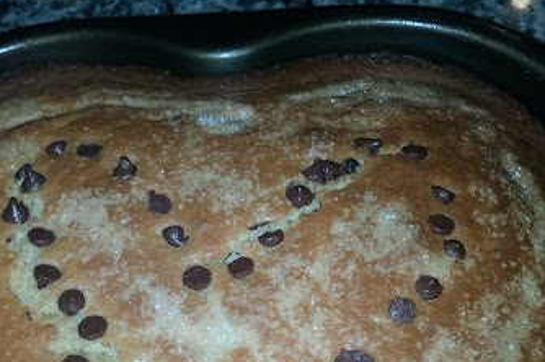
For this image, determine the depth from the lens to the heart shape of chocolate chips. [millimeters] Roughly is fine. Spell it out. Four hundred thirty-nine millimetres
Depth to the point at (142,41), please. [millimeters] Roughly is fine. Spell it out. Five hundred eight millimetres
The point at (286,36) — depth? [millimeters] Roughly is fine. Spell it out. Five hundred three millimetres
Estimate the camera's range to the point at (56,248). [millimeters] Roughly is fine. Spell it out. Four hundred fifty millimetres
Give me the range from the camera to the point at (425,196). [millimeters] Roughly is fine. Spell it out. Four hundred fifty-three millimetres
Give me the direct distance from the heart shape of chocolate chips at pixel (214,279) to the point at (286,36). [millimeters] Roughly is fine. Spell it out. One hundred seventeen millimetres
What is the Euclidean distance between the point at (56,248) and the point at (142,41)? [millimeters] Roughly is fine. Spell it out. One hundred four millimetres
